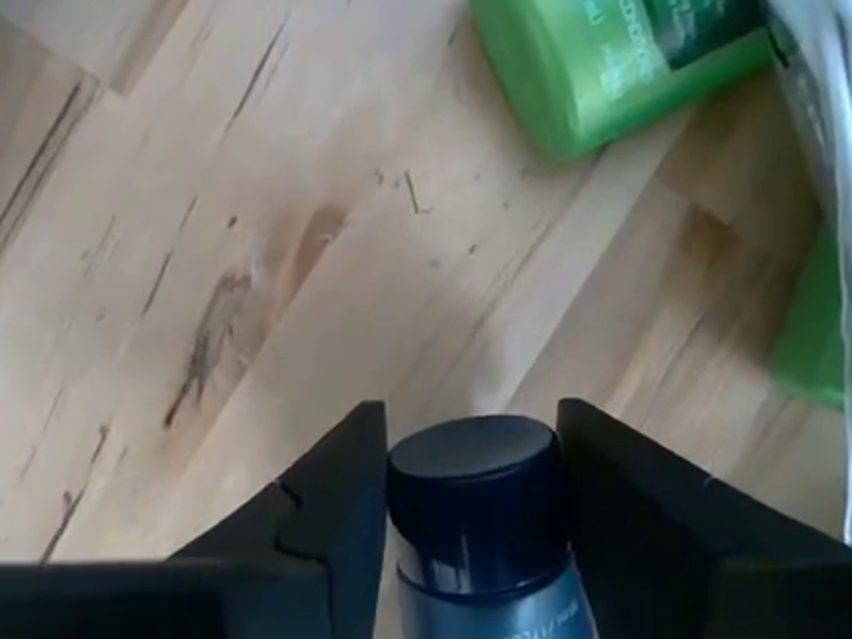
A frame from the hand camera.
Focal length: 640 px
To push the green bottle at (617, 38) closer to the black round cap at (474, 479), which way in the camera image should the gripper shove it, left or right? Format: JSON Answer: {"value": "left"}
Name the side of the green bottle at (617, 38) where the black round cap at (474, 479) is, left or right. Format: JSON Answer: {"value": "left"}
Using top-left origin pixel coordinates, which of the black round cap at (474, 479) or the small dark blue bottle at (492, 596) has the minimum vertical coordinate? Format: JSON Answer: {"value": "the black round cap"}
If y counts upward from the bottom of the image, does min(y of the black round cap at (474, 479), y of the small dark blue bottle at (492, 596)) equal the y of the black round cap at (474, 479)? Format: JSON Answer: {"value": "no"}
